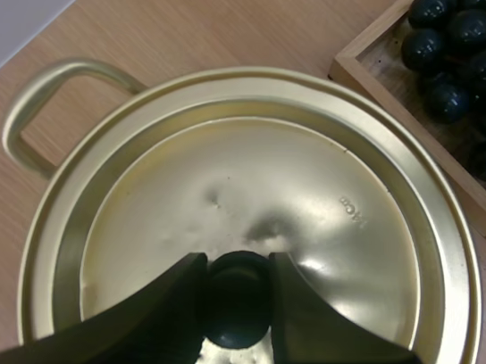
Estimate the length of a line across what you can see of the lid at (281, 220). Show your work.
Physical size ≈ 16.2 cm
Edge pixels: (47, 192), (471, 244)
Apparent size = √((471 − 47)² + (244 − 192)²) = 427 px
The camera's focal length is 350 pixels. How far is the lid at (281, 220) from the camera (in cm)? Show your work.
Depth = focal length × physical size / apparent size = 350 × 16.2 / 427 = 13.3 cm
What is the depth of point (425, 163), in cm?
13.0
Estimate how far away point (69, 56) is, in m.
0.218
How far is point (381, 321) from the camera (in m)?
0.131
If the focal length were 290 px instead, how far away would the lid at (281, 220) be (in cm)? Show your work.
Depth = focal length × physical size / apparent size = 290 × 16.2 / 427 = 11.0 cm
